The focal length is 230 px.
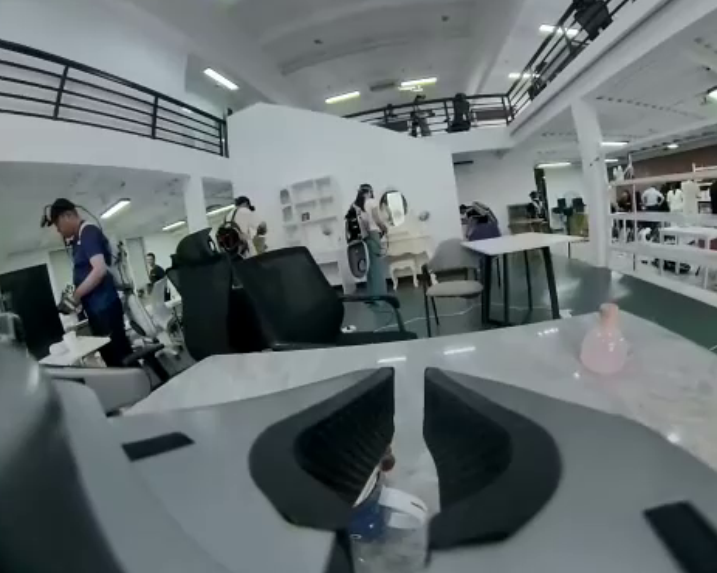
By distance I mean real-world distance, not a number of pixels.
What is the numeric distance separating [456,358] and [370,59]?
7.68 metres

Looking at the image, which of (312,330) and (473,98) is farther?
(473,98)

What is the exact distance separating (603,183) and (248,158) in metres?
5.41

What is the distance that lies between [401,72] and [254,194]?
574.1 cm

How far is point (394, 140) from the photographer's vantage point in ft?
10.08

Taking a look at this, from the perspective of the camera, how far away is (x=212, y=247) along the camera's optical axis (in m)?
1.06

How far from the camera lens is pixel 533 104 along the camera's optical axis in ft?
7.84

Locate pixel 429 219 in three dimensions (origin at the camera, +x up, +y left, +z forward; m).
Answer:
(0.992, -1.028, 3.228)

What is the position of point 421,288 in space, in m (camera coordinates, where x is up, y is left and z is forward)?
(-0.041, -0.867, 3.151)

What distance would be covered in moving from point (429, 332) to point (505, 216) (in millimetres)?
4213

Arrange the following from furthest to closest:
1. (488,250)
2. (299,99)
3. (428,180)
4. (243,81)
(299,99) > (243,81) > (428,180) > (488,250)

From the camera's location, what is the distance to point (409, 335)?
114.5 centimetres

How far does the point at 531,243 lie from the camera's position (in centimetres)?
120.4

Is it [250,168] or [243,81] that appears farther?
[243,81]

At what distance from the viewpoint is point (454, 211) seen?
10.218 feet

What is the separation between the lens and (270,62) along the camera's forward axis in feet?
15.53

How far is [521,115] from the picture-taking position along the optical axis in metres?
2.85

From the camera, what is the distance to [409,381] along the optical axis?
1.282ft

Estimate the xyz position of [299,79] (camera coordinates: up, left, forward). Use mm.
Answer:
(6058, 2094, 5592)

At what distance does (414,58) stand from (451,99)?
2.44m

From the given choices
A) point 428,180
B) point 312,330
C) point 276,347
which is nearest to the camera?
point 276,347

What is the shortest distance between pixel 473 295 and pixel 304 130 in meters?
3.56

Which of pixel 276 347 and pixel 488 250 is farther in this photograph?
pixel 488 250
